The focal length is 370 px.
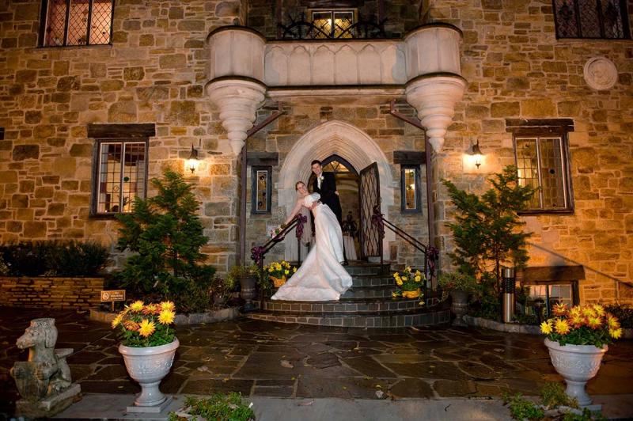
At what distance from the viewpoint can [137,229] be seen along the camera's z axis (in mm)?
6988

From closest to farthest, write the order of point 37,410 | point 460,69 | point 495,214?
point 37,410 < point 495,214 < point 460,69

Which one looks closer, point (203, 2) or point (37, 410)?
point (37, 410)

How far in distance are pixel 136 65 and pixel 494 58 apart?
27.7ft

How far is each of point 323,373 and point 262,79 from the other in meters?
6.62

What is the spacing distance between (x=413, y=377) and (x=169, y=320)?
99.2 inches

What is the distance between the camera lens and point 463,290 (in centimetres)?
674

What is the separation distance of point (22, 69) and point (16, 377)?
894 cm

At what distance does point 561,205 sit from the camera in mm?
8617

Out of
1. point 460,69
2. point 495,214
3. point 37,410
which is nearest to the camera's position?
point 37,410

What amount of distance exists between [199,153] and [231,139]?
0.83 meters

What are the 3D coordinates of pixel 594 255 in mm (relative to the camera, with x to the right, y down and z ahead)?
(6211, 998, 8305)

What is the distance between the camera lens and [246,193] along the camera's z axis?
8930 mm

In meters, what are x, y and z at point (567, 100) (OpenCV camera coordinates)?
(5.85, -2.57, 8.66)

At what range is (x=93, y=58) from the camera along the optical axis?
8.91 meters

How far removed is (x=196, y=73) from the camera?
8.73 metres

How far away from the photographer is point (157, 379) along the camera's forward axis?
313 centimetres

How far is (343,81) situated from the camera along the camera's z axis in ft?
27.5

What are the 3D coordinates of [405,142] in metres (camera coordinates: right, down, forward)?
(2.17, -1.65, 9.08)

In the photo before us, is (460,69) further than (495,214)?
Yes

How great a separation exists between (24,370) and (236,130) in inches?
244

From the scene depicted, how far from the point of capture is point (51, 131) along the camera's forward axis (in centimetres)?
884

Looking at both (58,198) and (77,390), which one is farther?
(58,198)
